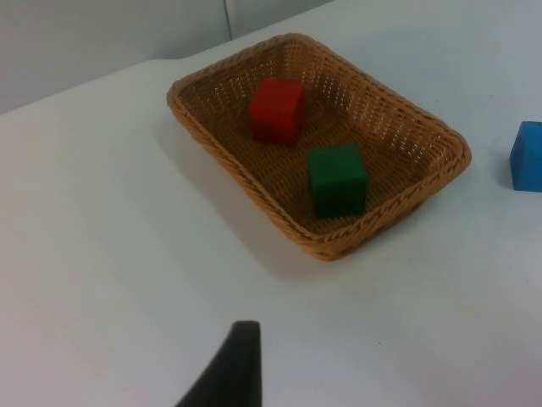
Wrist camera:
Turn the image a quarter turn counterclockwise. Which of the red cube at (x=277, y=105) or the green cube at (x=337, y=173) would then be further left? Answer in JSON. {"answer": "the red cube"}
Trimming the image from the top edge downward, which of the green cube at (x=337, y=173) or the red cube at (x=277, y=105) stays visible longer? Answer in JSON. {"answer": "the green cube"}
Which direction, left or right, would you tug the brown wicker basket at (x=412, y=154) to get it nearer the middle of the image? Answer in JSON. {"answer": "left"}
